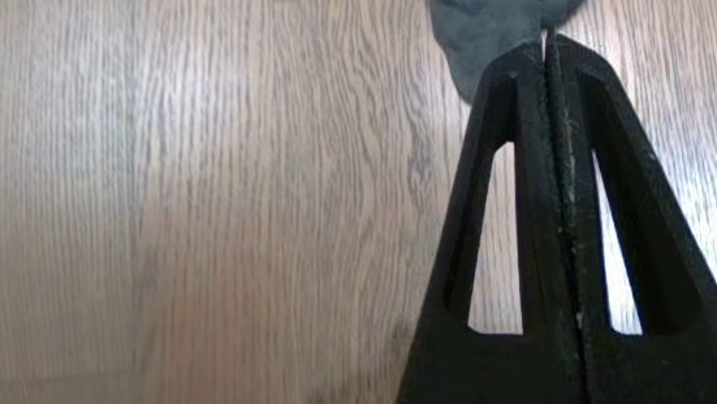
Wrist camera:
Work out how far the spot at pixel (251, 374) is from the camera's viewpoint. Answer in millimeters. Roughly is fine. Tell me briefly.
Maybe 686 mm.
How far into the scene is the spot at pixel (190, 71), counting from the camera, in millimeters? Roughly is fine. Tell me briefly.
That's 732 mm.
dist the spot at pixel (281, 77) to the spot at pixel (207, 296), in millimeters? Roughly is fine. Tell me briefly.
Straight line: 186 mm.
